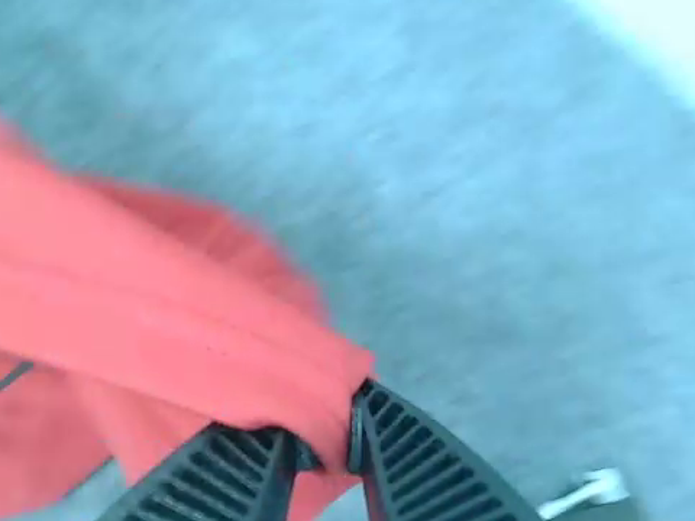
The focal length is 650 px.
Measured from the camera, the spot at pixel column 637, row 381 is 15.0 in away.
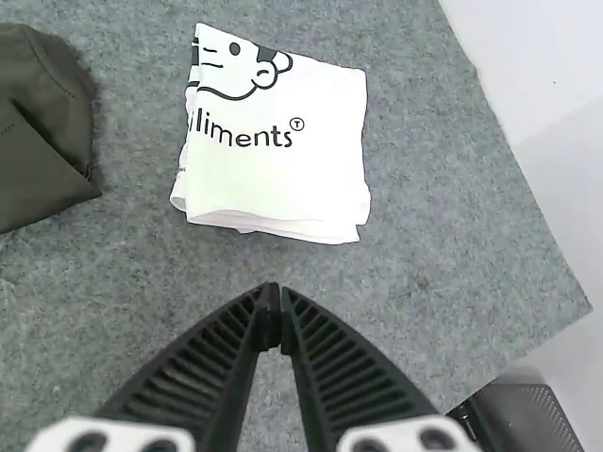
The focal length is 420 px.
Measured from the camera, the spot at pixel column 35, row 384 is 9.8 in away.
